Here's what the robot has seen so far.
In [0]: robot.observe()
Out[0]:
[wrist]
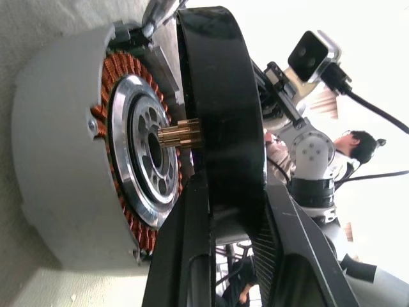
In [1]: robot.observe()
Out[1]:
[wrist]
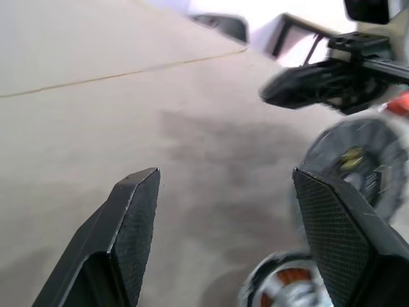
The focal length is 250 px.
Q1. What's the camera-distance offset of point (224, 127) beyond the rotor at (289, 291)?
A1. 16.0 cm

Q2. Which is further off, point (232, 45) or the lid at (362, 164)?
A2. point (232, 45)

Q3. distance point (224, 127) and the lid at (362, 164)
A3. 16.9 cm

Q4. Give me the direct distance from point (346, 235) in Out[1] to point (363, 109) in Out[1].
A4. 18.7 cm

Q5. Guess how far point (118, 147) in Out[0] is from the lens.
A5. 8.7 cm

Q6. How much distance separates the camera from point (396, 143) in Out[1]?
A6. 15.4 cm

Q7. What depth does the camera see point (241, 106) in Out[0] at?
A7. 6.6 cm

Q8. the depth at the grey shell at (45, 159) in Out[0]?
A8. 7.4 cm

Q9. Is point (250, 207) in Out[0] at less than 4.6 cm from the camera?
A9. no

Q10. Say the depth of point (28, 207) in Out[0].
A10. 7.7 cm

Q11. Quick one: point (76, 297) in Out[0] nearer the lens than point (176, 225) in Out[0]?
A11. no

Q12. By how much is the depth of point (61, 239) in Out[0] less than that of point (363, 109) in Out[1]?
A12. 13.2 cm

